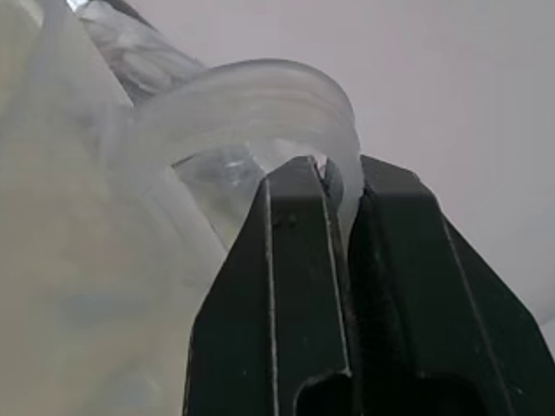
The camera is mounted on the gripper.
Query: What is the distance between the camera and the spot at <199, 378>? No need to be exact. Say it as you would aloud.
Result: sixty-two millimetres
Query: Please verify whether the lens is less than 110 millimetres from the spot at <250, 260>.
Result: yes
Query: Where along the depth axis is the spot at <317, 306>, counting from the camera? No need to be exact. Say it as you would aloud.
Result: sixty-five millimetres
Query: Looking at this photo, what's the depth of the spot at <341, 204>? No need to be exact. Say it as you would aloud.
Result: eighty-three millimetres
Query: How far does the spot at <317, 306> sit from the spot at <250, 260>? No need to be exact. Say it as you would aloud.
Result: ten millimetres
